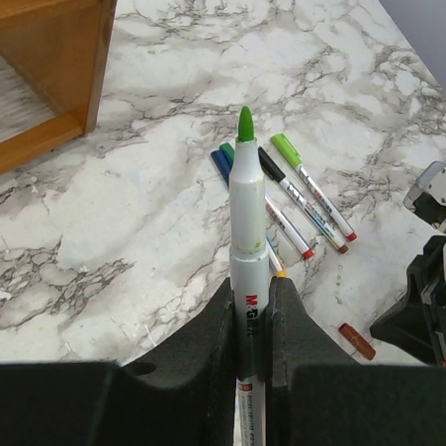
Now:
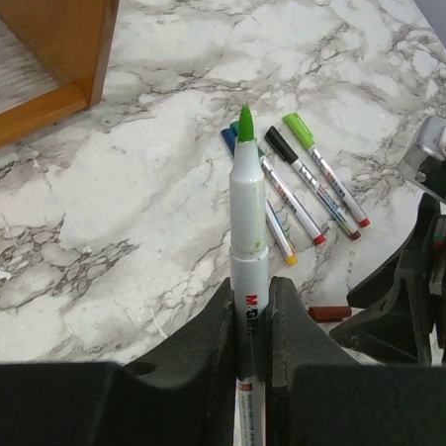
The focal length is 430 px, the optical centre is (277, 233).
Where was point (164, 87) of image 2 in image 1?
[156, 113]
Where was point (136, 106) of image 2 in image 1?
[129, 131]
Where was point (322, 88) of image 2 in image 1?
[308, 109]
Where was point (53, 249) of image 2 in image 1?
[51, 269]
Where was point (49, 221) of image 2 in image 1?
[47, 242]
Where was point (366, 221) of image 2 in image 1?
[353, 235]
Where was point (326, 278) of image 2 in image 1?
[316, 291]
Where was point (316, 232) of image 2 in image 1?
[305, 247]
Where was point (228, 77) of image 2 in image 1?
[217, 102]
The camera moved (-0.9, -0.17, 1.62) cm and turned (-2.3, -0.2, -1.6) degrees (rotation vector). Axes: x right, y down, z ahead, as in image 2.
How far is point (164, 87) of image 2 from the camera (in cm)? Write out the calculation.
Match in image 1: (156, 113)
Lens distortion: small
With the camera's turn undone = (156, 113) rotated by (2.3, 0.2, 1.6) degrees = (160, 91)
Shift in x = 160 - 164 = -4 px, too small to triangulate
Depth ≈ 39.3 cm
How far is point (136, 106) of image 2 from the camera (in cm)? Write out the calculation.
Match in image 1: (129, 131)
Lens distortion: small
With the camera's turn undone = (129, 131) rotated by (2.3, 0.2, 1.6) degrees = (132, 109)
Shift in x = 132 - 136 = -4 px, too small to triangulate
Depth ≈ 37.4 cm
